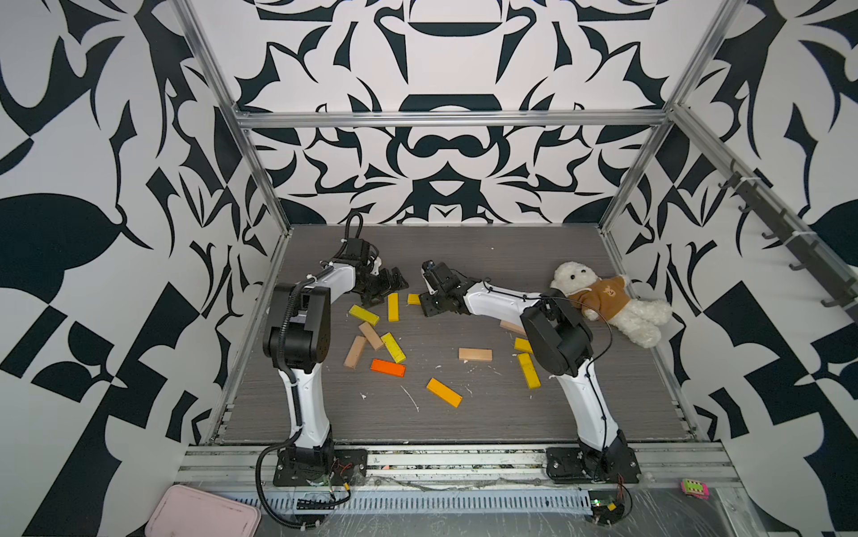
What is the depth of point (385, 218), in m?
1.257
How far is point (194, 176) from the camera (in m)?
0.804
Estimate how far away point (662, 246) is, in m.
0.974
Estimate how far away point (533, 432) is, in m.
0.809
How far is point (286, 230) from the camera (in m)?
1.251
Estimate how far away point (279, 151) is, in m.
1.037
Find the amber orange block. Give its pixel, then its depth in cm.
(446, 394), 85.3 cm
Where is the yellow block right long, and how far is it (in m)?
(532, 380), 0.872 m
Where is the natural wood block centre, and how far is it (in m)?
(464, 353), 0.918 m
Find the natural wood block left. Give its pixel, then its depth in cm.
(352, 359), 90.6 cm
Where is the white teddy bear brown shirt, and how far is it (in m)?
(639, 321), 0.906 m
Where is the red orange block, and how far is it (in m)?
(378, 365), 0.900 m
